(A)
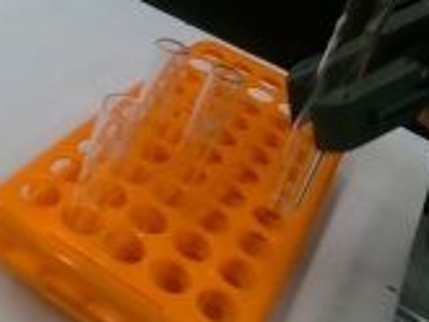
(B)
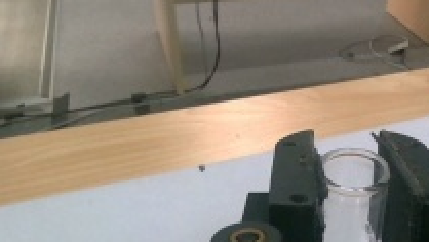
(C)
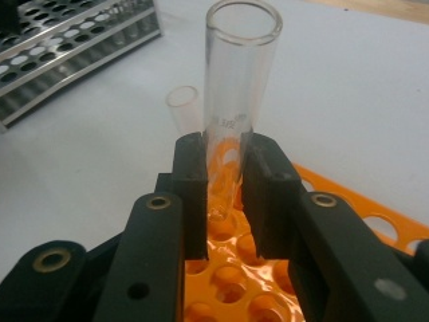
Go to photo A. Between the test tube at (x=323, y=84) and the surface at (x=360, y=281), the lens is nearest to the test tube at (x=323, y=84).
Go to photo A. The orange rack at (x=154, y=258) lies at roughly 9.4 in from the camera.
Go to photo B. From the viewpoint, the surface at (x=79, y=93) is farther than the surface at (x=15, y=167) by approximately 54.1 in.
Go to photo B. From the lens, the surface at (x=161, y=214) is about 11.2 in away.
